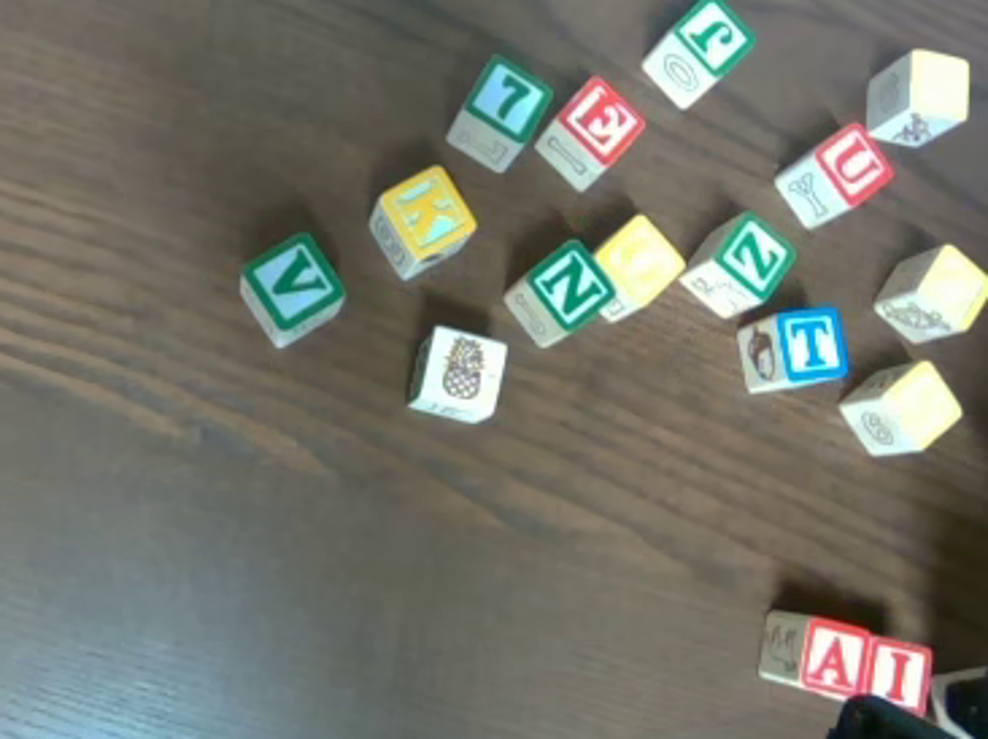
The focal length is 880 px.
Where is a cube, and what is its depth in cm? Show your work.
Pixel: (919, 90)
Edges: (917, 49), (917, 146)
Apparent span = 146 - 49 = 97 px
Physical span ~ 4.3 cm
Depth = focal length * physical span / apparent span = 880 * 4.3 / 97 = 39.0 cm
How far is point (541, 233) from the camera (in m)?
0.39
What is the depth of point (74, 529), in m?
0.34
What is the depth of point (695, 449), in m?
0.39
